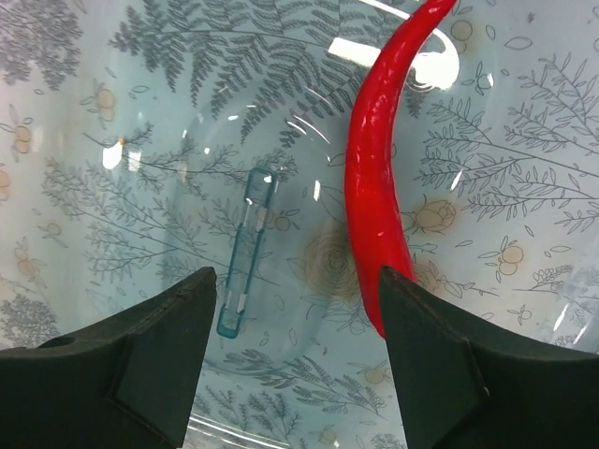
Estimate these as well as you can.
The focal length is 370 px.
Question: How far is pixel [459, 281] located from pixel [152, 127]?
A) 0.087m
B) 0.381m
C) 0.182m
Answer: C

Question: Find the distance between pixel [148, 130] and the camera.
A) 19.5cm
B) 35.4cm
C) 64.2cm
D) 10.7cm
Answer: A

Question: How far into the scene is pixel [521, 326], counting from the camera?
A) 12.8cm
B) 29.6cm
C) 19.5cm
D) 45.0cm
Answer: C

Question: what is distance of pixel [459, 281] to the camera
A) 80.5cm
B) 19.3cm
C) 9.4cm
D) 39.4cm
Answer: B

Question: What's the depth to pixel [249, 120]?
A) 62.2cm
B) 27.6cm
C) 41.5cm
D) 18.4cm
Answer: D

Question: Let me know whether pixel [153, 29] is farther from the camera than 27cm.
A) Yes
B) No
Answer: B

